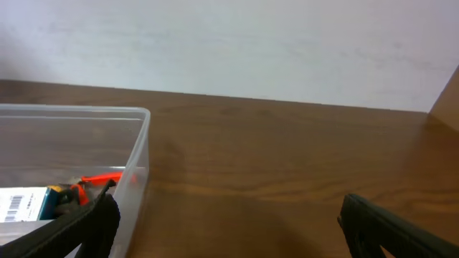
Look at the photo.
**Question:** how far sideways is the container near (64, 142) from the tool tip
(Unit: mm) No need to be exact.
**Answer:** left: 238 millimetres

**Question:** Is the gripper going to be short of the container even after moving 500 millimetres in the direction it points?
**Answer:** no

